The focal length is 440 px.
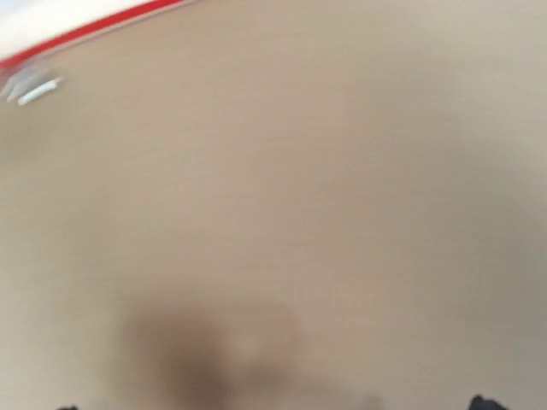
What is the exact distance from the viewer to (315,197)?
0.149m

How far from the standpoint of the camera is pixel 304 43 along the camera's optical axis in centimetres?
15.2

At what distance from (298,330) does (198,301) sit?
0.035m

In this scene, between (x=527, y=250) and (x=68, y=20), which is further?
(x=527, y=250)

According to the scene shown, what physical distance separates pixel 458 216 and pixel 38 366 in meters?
0.159

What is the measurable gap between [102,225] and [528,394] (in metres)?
0.182

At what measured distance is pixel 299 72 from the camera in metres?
0.151

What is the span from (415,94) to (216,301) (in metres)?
0.106

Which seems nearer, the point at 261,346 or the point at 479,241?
the point at 261,346

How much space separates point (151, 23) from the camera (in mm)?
144

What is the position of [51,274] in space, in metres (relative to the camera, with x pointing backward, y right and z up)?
(-0.131, -0.070, -0.022)

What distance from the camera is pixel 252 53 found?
0.148 metres

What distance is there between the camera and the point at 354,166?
153 millimetres

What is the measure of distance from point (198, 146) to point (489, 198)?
0.378ft

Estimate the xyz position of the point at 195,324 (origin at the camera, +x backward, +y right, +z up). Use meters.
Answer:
(-0.137, -0.024, -0.038)

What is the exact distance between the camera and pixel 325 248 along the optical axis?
5.83 inches

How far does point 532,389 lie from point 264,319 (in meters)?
0.123

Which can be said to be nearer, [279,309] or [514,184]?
[279,309]

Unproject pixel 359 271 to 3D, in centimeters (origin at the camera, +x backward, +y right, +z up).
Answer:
(-15.0, 3.2, -2.3)

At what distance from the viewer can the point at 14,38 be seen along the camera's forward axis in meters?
0.135

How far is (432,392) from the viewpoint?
5.98 inches
